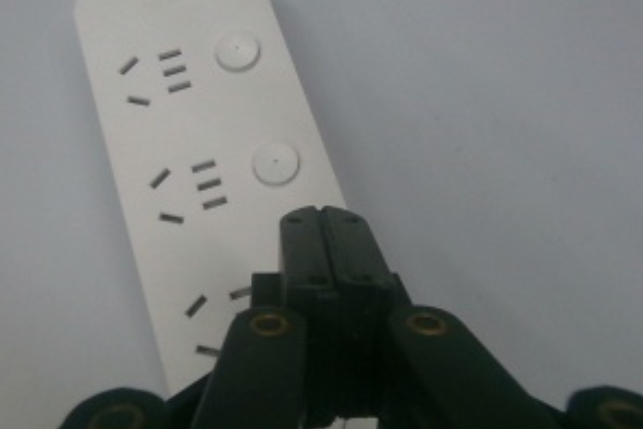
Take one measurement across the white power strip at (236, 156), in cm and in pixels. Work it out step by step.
True size ≈ 6.6 cm
Opposite edges: (116, 187), (318, 136)
Size in the image = sqrt((318 - 116)^2 + (187 - 136)^2) = 208 px
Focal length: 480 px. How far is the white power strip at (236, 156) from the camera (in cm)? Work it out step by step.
Distance = focal length * true size / size in the image = 480 * 6.6 / 208 = 15.2 cm
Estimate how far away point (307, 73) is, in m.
0.191
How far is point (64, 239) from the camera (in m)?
0.178
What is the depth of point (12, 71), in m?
0.194
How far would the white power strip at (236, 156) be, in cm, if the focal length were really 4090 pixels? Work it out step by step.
Distance = focal length * true size / size in the image = 4090 * 6.6 / 208 = 129.8 cm
